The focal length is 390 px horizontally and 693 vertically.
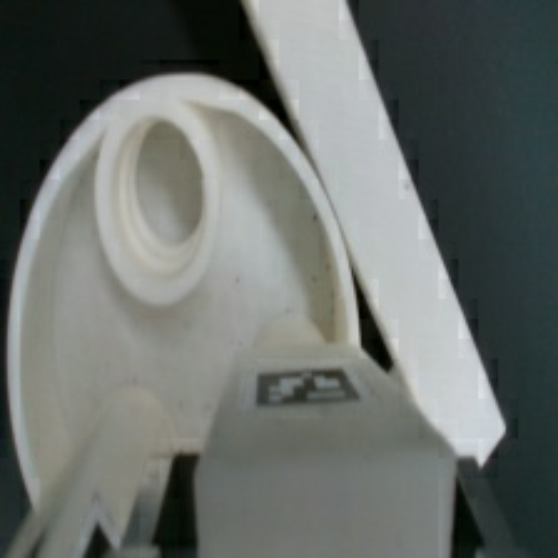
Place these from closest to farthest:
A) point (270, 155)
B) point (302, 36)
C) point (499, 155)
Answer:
point (302, 36) < point (270, 155) < point (499, 155)

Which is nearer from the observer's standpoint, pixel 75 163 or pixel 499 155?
pixel 75 163

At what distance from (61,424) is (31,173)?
4.8 cm

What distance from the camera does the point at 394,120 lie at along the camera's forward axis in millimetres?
141

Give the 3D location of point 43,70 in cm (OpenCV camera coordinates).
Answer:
(-7.7, -3.7, 12.6)

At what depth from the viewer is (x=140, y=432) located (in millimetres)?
132

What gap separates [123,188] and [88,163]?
11 millimetres

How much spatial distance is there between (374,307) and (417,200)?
22mm

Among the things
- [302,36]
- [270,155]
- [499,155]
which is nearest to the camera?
[302,36]

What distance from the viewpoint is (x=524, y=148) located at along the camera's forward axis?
0.482 feet

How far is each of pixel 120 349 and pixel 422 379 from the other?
10.0 centimetres

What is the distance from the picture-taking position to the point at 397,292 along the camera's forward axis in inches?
4.70

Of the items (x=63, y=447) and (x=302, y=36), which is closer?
(x=302, y=36)

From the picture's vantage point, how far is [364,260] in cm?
11.7

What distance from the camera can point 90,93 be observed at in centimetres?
12.9

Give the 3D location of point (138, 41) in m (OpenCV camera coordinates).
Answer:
(-0.047, -0.043, 0.128)

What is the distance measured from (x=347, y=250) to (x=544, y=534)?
0.13 m

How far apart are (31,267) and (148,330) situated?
37 mm

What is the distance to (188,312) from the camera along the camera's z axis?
0.443ft

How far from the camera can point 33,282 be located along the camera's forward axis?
4.40 inches

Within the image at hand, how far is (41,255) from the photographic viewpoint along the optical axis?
11.2 cm

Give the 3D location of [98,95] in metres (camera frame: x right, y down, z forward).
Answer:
(-0.060, -0.033, 0.129)
